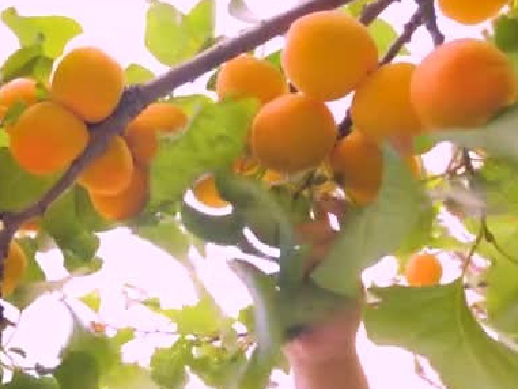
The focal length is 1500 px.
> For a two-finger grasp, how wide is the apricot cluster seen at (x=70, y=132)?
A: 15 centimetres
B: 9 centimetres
B: 9 centimetres
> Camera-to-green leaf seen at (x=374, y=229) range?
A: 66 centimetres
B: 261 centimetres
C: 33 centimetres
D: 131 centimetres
A: 66 centimetres
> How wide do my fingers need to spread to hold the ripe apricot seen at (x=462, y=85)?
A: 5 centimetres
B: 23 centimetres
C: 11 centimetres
A: 5 centimetres
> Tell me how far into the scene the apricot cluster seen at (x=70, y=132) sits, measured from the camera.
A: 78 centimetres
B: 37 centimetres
A: 78 centimetres
